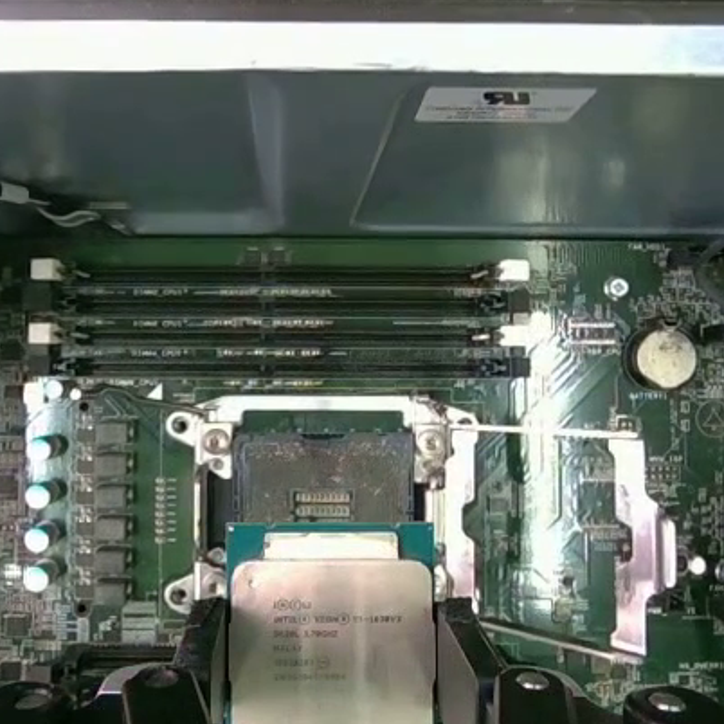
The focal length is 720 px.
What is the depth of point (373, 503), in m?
0.233
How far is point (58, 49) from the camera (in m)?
0.091
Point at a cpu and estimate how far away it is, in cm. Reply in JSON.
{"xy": [332, 649], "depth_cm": 14.9}
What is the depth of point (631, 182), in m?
0.179
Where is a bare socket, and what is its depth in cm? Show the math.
Position in the image: (310, 479)
Edges: (236, 478), (409, 478)
Span in the image = 409 - 236 = 173 px
Actual span ~ 5.6 cm
Distance from the camera = focal length * actual span / span in the image = 720 * 5.6 / 173 = 23.3 cm
